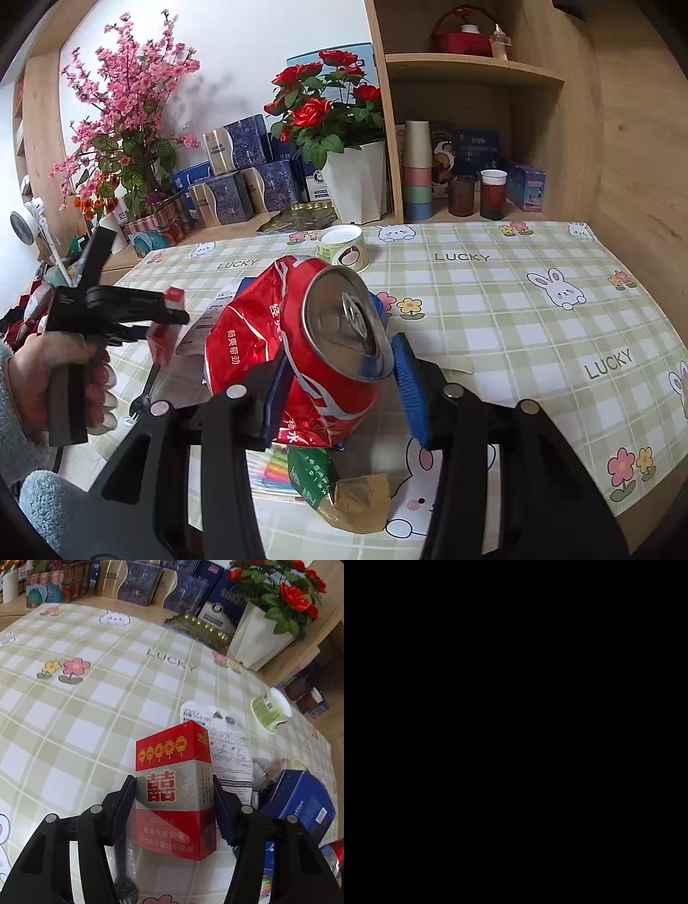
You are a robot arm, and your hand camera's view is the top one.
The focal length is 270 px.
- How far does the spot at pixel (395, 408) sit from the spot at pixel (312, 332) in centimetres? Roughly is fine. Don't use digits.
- fifteen centimetres
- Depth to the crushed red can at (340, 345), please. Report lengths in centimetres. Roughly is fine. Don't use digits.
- eleven centimetres
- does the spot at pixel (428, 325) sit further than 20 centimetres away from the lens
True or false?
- true
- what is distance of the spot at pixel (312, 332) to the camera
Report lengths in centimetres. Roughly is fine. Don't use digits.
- ten centimetres
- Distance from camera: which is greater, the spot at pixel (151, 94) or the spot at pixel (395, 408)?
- the spot at pixel (151, 94)
